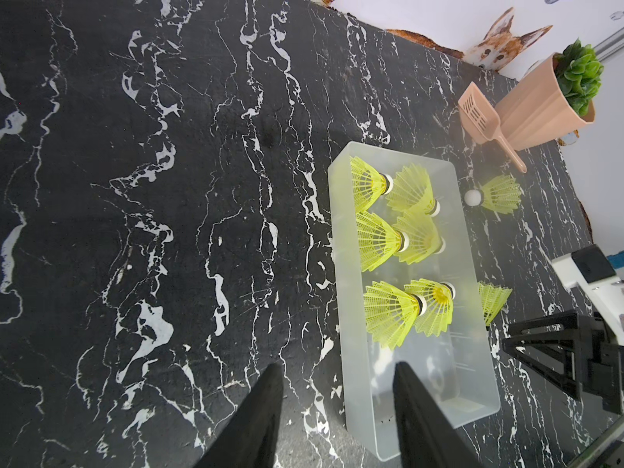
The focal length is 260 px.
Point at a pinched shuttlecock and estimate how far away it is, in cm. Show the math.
Pixel: (393, 307)
Endpoints: (377, 341), (399, 289)
Apparent size = sqrt((399 - 377)^2 + (341 - 289)^2) = 56 px
Actual size: about 6.0 cm
Distance = focal length * actual size / apparent size = 260 * 6.0 / 56 = 27.9 cm
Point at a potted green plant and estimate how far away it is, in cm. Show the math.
Pixel: (547, 108)
Endpoints: (534, 68), (571, 131)
Apparent size = sqrt((571 - 534)^2 + (131 - 68)^2) = 73 px
Actual size: about 12.4 cm
Distance = focal length * actual size / apparent size = 260 * 12.4 / 73 = 44.2 cm
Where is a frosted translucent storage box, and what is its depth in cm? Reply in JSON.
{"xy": [448, 359], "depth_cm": 34.6}
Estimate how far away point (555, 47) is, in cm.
62.0
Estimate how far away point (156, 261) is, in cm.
23.2
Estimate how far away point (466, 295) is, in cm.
33.8
